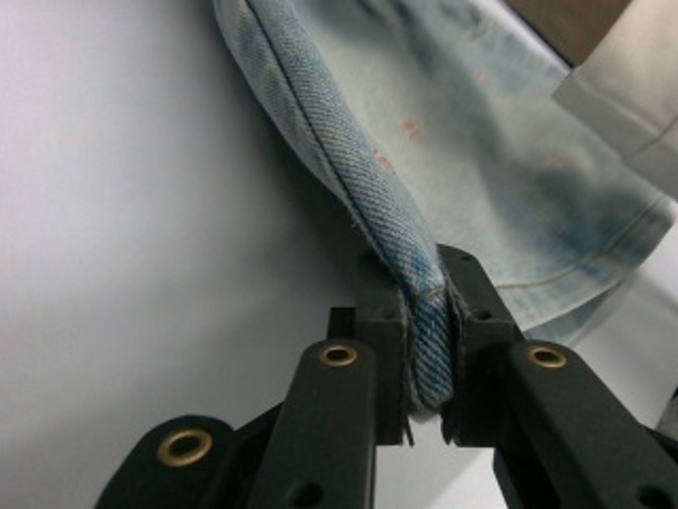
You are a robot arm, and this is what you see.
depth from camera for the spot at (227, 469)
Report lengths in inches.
2.2in
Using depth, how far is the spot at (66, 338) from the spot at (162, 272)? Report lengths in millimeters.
34mm
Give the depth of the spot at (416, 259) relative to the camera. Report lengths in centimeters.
9.3cm
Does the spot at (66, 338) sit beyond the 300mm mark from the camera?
No
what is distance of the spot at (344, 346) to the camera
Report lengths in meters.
0.074m
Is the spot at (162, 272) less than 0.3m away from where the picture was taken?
Yes
